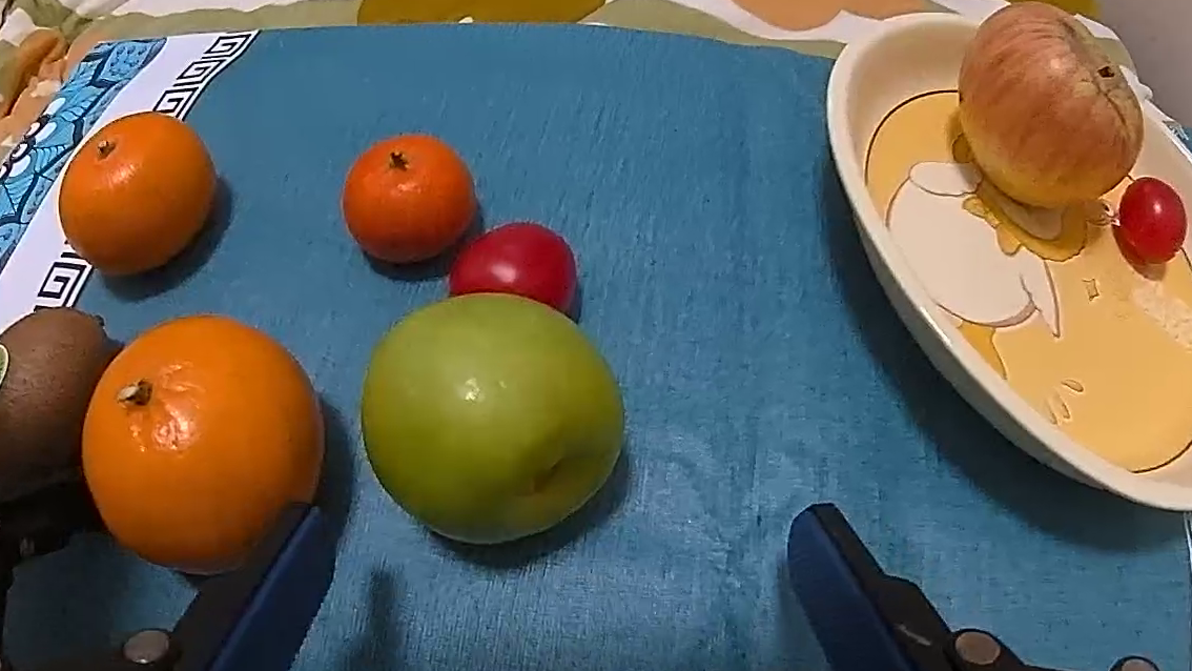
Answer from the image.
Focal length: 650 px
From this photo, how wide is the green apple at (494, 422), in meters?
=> 0.048 m wide.
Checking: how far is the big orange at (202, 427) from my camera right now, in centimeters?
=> 11.3 cm from the camera.
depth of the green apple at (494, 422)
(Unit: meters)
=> The green apple at (494, 422) sits about 0.110 m away.
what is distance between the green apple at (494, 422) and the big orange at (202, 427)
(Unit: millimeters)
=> ~60 mm
